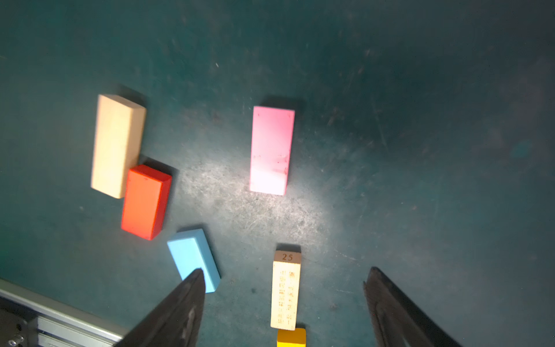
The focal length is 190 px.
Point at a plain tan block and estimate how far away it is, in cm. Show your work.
Pixel: (120, 114)
Edges: (113, 196), (122, 97)
Apparent size = √((122 - 113)² + (196 - 97)²) = 99 px
Actual size ≈ 7.8 cm
Depth = focal length × actual size / apparent size = 190 × 7.8 / 99 = 15.0 cm
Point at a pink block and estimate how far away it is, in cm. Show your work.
Pixel: (272, 121)
Edges: (265, 192), (274, 108)
Apparent size = √((274 - 265)² + (192 - 108)²) = 84 px
Actual size ≈ 5.9 cm
Depth = focal length × actual size / apparent size = 190 × 5.9 / 84 = 13.3 cm
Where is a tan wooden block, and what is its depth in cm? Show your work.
Pixel: (286, 277)
Edges: (282, 329), (287, 251)
Apparent size = √((287 - 282)² + (329 - 251)²) = 78 px
Actual size ≈ 7.8 cm
Depth = focal length × actual size / apparent size = 190 × 7.8 / 78 = 19.0 cm
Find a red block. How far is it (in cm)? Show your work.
Pixel: (149, 183)
Edges: (137, 235), (151, 168)
Apparent size = √((151 - 137)² + (235 - 168)²) = 68 px
Actual size ≈ 6.0 cm
Depth = focal length × actual size / apparent size = 190 × 6.0 / 68 = 16.8 cm
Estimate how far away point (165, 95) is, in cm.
15.7
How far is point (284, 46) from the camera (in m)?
0.138
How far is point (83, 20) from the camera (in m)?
0.147
